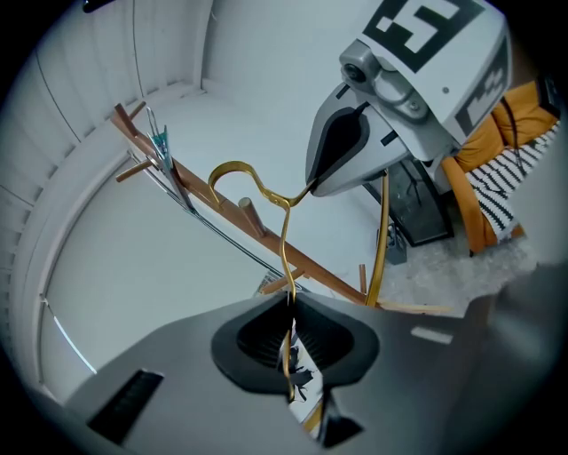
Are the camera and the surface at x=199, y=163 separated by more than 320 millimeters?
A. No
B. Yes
B
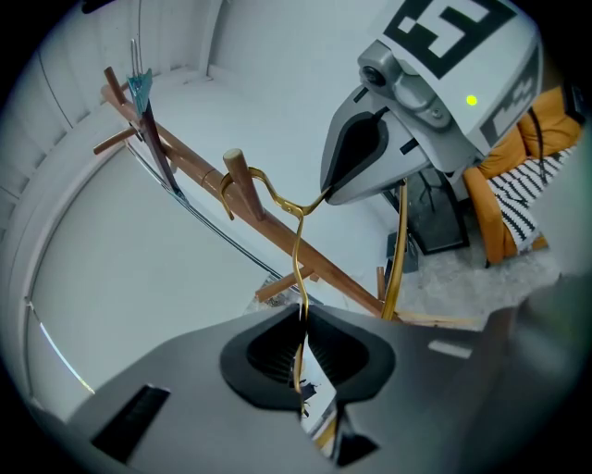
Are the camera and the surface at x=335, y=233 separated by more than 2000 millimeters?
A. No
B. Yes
A
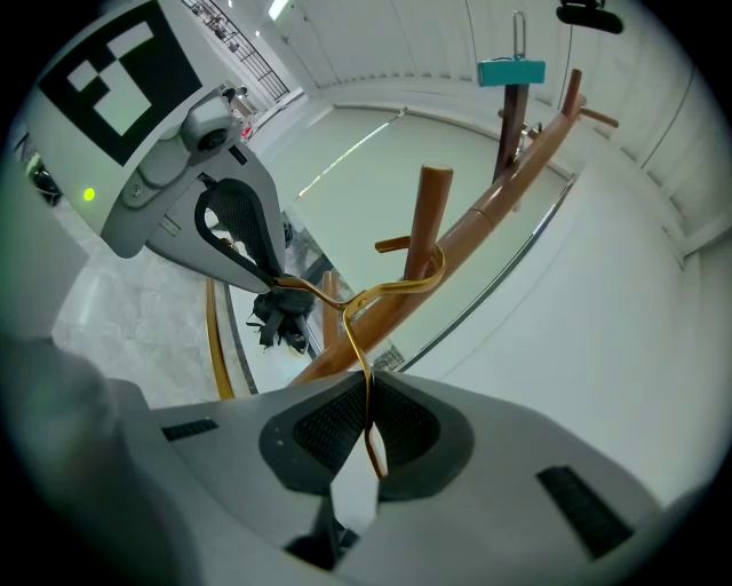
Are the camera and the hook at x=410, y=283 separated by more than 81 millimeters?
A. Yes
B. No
A
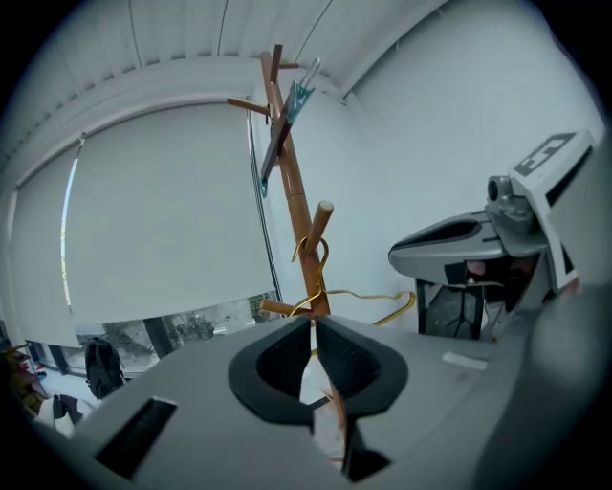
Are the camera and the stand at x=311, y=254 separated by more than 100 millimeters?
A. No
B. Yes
B
